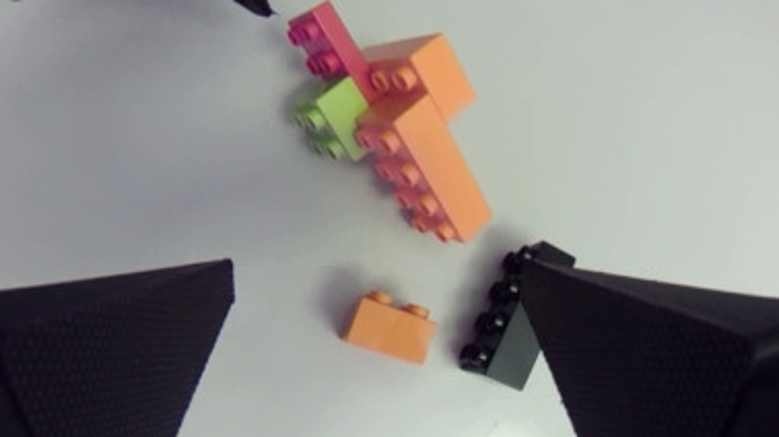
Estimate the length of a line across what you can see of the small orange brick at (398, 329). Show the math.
Actual span ≈ 3.3 cm
Edge pixels: (350, 313), (431, 340)
Span in the image = sqrt((431 - 350)^2 + (340 - 313)^2) = 85 px
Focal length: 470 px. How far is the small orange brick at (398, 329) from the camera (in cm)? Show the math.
Depth = focal length * actual span / span in the image = 470 * 3.3 / 85 = 18.2 cm
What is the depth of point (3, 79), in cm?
21.0
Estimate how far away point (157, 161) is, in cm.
21.0
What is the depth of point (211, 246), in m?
0.20
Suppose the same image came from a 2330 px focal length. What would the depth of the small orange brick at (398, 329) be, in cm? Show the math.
Depth = focal length * actual span / span in the image = 2330 * 3.3 / 85 = 90.5 cm
